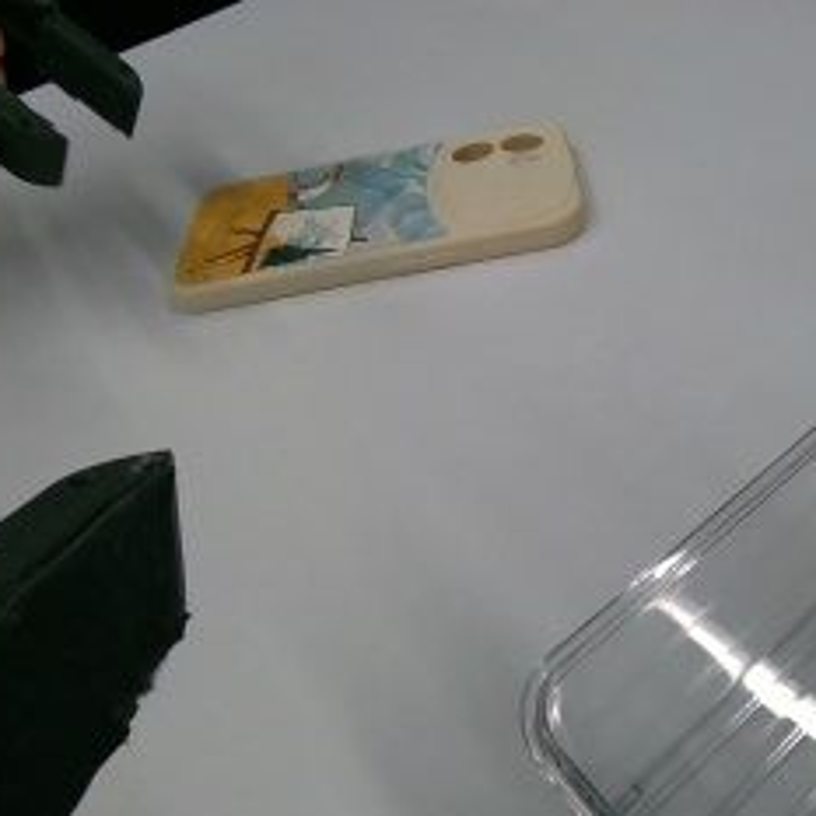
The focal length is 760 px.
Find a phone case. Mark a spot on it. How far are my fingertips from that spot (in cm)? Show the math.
Where the fingertips would meet: pixel (528, 464), depth ~ 11.2 cm
Phone case: pixel (429, 204), depth ~ 30.3 cm
Ahead = object depth - fingertip depth = 30.3 - 11.2 = 19.1 cm
Right of the fingertips ~ -2.4 cm
Down from the fingertips ~ -9.2 cm
Total distance = sqrt(ahead**2 + right**2 + down**2) = sqrt(19.1**2 + (-2.4)**2 + (-9.2)**2) = 21.3 cm
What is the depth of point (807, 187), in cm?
28.5
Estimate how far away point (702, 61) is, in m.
0.36
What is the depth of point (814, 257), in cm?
25.9
